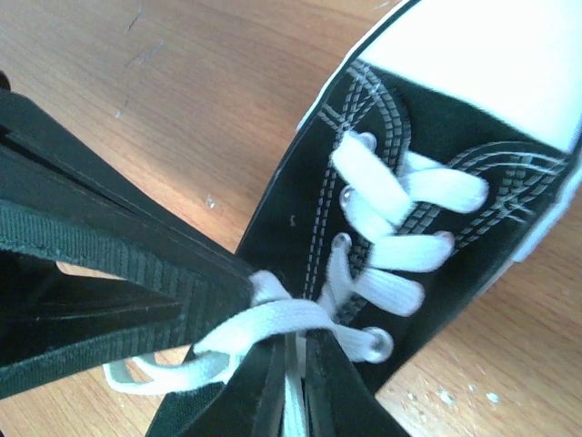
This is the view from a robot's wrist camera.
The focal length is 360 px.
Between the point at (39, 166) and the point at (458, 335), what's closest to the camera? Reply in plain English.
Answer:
The point at (39, 166).
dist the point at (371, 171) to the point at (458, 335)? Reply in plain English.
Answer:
Roughly 3.0 inches.
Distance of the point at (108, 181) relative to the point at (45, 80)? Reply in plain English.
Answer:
Around 8.9 inches.
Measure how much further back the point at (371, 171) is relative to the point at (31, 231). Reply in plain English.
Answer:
My estimate is 1.5 inches.
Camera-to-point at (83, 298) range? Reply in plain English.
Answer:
Approximately 3.8 inches.
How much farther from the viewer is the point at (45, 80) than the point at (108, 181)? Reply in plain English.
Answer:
Looks like 6.4 inches.
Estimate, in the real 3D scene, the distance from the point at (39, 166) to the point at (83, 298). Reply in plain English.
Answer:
I'd say 1.6 inches.
